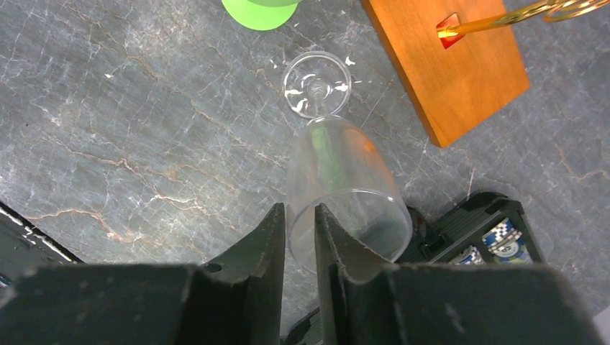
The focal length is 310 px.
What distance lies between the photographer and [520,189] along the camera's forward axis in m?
0.411

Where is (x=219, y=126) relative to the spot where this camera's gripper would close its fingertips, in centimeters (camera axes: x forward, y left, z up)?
(16.3, 8.3, 6.4)

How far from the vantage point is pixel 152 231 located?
0.333 meters

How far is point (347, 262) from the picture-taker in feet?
0.256

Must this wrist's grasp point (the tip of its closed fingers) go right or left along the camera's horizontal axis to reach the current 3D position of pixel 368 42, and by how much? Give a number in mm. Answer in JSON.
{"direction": "right", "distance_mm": 68}

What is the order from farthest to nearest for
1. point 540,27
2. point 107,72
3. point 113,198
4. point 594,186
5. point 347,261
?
point 594,186
point 540,27
point 113,198
point 107,72
point 347,261

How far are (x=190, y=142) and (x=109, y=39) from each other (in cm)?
11.2

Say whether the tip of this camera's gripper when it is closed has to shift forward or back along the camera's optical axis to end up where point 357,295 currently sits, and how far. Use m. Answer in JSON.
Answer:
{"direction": "back", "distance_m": 0.103}

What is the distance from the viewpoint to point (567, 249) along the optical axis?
0.464 meters

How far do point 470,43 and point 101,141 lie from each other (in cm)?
37.9

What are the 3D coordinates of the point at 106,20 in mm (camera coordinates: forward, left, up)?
(267, 171, 133)

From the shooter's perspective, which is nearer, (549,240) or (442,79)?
(442,79)

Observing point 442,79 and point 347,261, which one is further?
point 442,79

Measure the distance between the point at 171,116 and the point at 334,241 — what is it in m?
0.260

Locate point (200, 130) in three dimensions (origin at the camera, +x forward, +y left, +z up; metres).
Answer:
(0.311, 0.103, 0.043)

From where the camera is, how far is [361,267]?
0.246 feet

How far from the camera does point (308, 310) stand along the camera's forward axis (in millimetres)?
405

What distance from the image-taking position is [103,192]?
311 millimetres

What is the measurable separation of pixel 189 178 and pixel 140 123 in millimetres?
70

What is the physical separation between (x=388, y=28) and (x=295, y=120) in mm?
126

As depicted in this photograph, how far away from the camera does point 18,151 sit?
11.23 inches

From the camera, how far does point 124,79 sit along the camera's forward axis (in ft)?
0.931

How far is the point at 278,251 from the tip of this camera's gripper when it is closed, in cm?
4.9

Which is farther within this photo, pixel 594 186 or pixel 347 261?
pixel 594 186

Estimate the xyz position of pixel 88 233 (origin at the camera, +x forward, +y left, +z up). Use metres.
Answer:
(0.321, 0.224, -0.063)

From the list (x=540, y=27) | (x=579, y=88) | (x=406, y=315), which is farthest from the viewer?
(x=579, y=88)

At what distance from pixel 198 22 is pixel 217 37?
2.0 centimetres
